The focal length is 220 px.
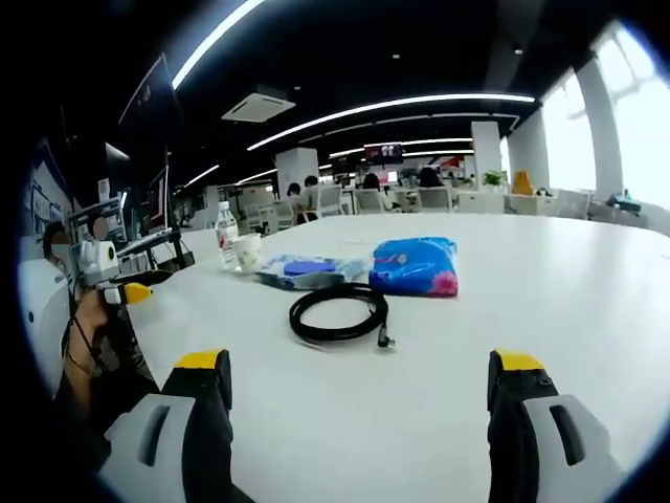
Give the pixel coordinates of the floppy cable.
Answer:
(338, 312)

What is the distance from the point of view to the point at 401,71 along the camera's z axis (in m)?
2.644

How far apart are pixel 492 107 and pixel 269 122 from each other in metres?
4.807

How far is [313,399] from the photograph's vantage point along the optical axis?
0.508ft

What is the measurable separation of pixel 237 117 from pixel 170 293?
3.974 meters

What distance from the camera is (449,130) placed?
4.499 meters

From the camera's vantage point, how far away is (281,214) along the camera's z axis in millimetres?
3552

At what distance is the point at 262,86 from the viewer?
2.414m

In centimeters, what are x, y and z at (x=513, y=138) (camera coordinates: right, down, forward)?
(372.9, -273.9, 366.4)

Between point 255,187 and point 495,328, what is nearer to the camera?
point 495,328

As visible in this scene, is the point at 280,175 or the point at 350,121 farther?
the point at 280,175

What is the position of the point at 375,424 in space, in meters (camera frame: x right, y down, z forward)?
(0.015, 0.123, 0.127)

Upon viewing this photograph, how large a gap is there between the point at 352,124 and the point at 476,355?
17.865 ft

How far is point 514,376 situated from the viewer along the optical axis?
0.063m

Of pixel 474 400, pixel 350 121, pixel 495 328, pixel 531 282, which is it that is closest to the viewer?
pixel 474 400

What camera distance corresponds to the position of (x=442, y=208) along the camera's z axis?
2.668 m

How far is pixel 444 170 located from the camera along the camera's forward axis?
482.9 cm

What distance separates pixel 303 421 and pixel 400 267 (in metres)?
0.241
